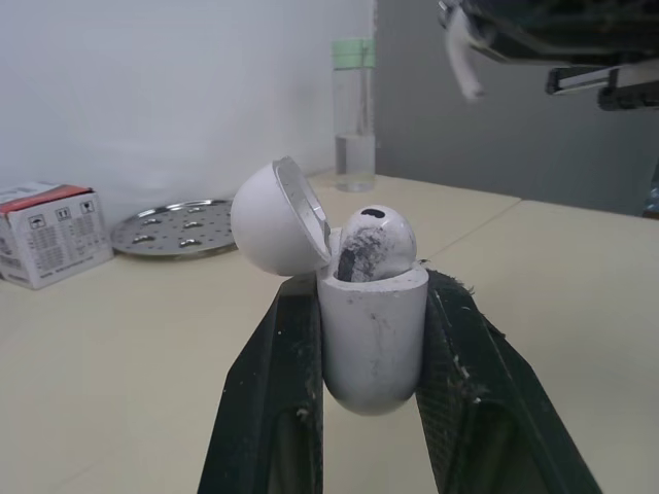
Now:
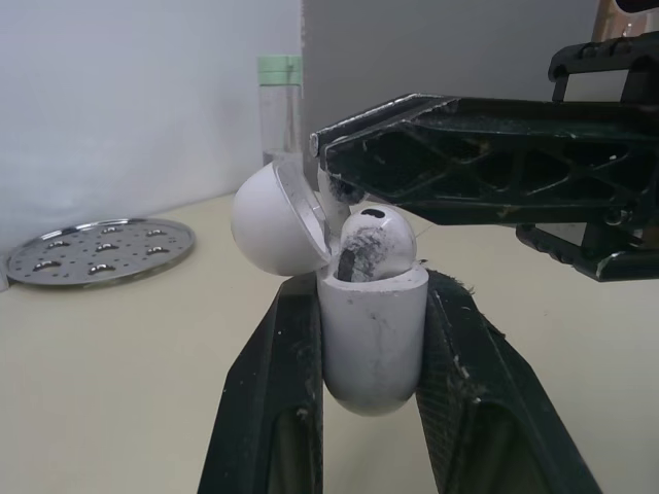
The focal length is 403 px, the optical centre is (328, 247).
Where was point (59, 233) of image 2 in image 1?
[152, 211]
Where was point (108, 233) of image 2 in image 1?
[193, 212]
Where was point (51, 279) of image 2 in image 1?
[148, 250]
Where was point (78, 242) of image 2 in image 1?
[168, 220]
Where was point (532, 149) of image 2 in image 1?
moved
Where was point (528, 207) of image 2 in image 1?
moved
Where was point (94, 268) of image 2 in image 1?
[183, 242]
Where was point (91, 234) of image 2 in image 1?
[179, 213]
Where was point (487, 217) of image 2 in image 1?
moved
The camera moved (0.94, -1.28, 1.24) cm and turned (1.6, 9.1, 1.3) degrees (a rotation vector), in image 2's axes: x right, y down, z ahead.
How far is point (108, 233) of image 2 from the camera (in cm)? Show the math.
In image 1: (193, 212)
Lens distortion: small
With the camera's turn undone = (193, 212) rotated by (-1.6, -9.1, -1.3) degrees = (117, 225)
Parallax in x = 117 - 108 = 9 px, too small to triangulate
Depth ~ 59.8 cm
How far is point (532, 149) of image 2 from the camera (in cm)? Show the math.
In image 1: it moved, so can't triangulate
Depth ~ 7.7 cm
